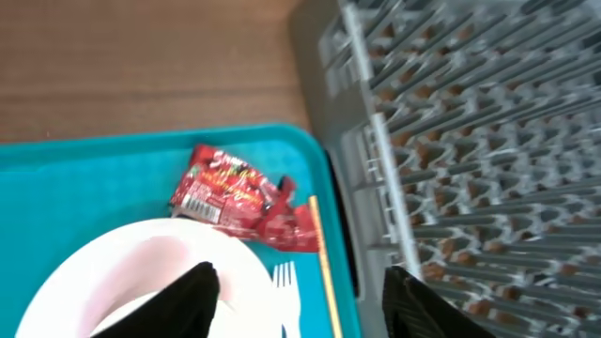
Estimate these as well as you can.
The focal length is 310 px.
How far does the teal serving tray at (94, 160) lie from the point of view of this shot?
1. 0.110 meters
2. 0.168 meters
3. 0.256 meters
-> 3.
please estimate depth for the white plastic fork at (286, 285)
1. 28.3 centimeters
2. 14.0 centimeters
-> 1.
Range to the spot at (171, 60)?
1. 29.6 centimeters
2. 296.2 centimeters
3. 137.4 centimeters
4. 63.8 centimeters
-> 1.
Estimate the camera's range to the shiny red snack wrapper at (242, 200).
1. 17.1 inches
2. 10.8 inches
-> 2.
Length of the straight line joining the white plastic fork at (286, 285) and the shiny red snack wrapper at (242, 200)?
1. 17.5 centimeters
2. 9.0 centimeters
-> 2.
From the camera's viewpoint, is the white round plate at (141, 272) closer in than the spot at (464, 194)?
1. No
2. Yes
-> 2.
